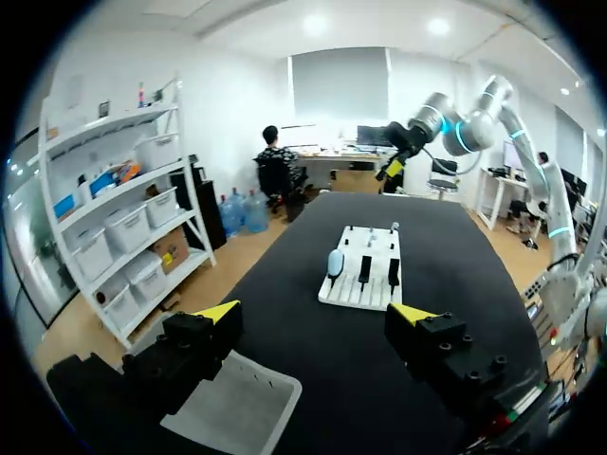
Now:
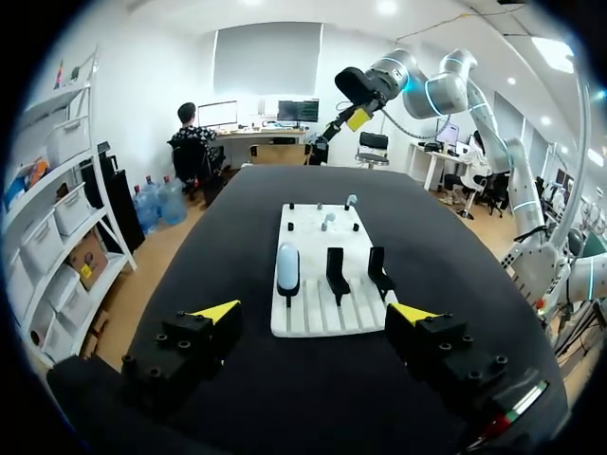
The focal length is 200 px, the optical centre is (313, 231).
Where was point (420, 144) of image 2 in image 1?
[489, 169]
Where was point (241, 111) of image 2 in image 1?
[321, 134]
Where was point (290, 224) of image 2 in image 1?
[347, 240]
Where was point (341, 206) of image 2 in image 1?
[388, 230]
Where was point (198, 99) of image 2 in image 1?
[280, 120]
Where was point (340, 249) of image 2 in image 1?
[370, 257]
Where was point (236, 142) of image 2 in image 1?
[319, 163]
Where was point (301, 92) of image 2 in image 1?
[377, 116]
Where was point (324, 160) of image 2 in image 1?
[400, 185]
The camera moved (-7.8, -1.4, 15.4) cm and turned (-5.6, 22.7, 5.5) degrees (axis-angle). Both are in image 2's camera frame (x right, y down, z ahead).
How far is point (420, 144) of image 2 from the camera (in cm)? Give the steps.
Match in image 1: (489, 169)
Lens distortion: too large to triangulate
Depth ≈ 220.5 cm
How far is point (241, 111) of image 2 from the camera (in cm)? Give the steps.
Match in image 1: (321, 134)
Lens distortion: too large to triangulate
Depth ≈ 236.3 cm
